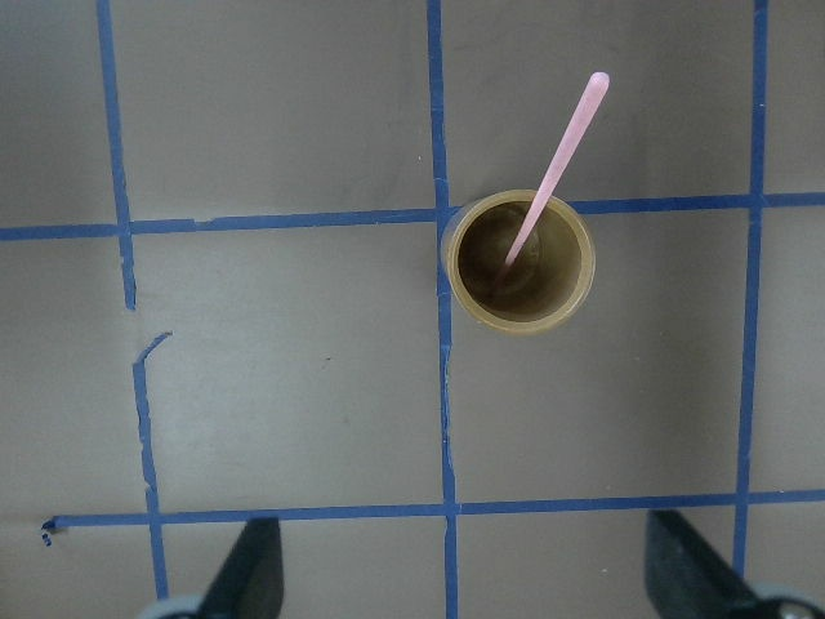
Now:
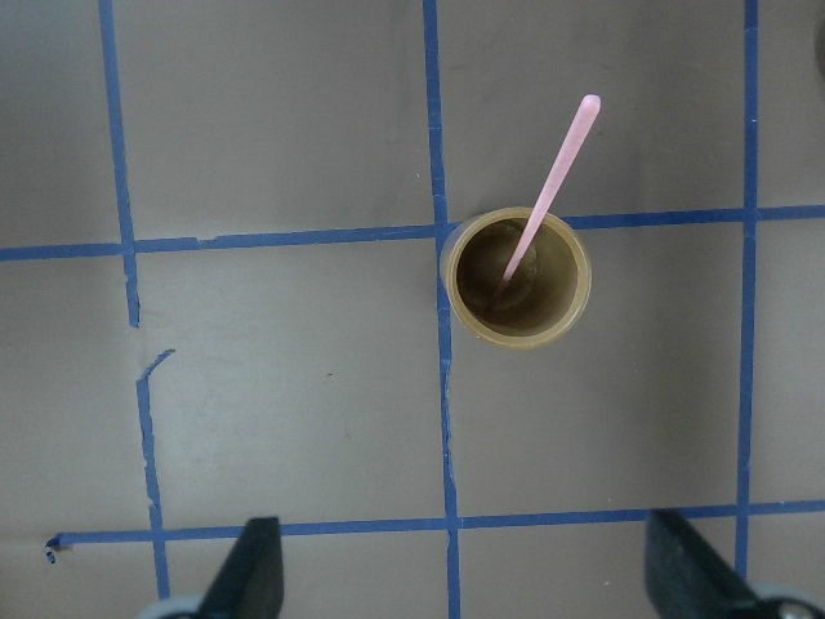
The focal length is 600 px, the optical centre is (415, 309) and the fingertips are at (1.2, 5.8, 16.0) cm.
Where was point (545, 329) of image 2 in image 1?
[547, 315]
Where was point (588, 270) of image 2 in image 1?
[592, 255]
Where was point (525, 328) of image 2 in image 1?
[526, 313]
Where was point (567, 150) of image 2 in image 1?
[574, 129]
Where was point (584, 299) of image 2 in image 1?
[587, 285]
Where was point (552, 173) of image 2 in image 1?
[557, 154]
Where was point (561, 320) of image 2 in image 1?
[563, 306]
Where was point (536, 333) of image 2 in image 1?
[538, 319]
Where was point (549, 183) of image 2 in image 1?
[554, 164]
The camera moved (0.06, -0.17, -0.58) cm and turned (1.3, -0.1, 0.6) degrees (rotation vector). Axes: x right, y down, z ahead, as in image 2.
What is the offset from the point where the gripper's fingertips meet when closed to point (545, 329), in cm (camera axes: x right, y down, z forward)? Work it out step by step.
In image 1: (547, 315)
Lens distortion: small
Corrected for the turn = (547, 315) rotated by (-1.3, 0.1, -0.6) degrees = (548, 327)
Disparity in x = 548 - 545 = 3 px, too small to triangulate
Depth by eye ~ 34.9 cm
Right of the camera = (x - centre x) * depth / focal length = (545 - 415) * 34.9 / 600 = 7.6 cm
Down from the camera = (y - centre y) * depth / focal length = (329 - 309) * 34.9 / 600 = 1.2 cm
From the fingertips = (right, down, depth) - fingertips = (7.6, 1.2, 34.9) - (1.2, 5.8, 16.0) = (6.4, -4.6, 18.9) cm
Between the fingers? no
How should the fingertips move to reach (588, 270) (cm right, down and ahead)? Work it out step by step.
In image 1: (592, 255)
Lens distortion: small
Corrected for the turn = (592, 255) rotated by (-1.3, 0.1, -0.6) degrees = (592, 267)
Disparity in x = 592 - 588 = 4 px, too small to triangulate
Depth by eye ~ 33.7 cm
Right of the camera = (x - centre x) * depth / focal length = (588 - 415) * 33.7 / 600 = 9.7 cm
Down from the camera = (y - centre y) * depth / focal length = (270 - 309) * 33.7 / 600 = -2.2 cm
From the fingertips = (right, down, depth) - fingertips = (9.7, -2.2, 33.7) - (1.2, 5.8, 16.0) = (8.5, -8.0, 17.7) cm
Between the fingers? no
